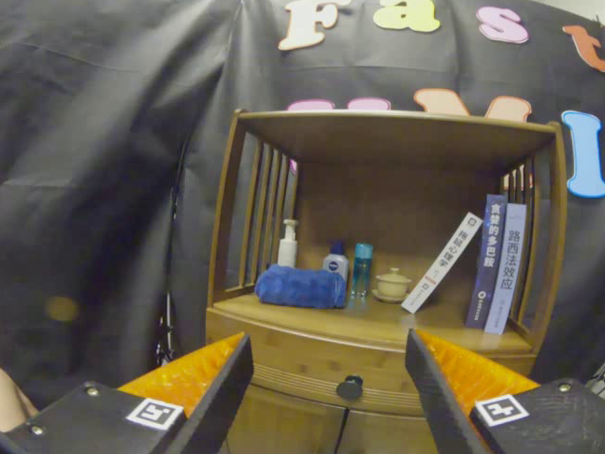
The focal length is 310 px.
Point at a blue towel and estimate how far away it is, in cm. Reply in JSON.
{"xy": [311, 288], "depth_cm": 55.3}
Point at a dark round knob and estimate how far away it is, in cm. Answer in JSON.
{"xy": [349, 391], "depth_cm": 39.4}
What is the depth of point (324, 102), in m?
0.87
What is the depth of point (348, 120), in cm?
47.6
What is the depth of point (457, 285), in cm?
69.2
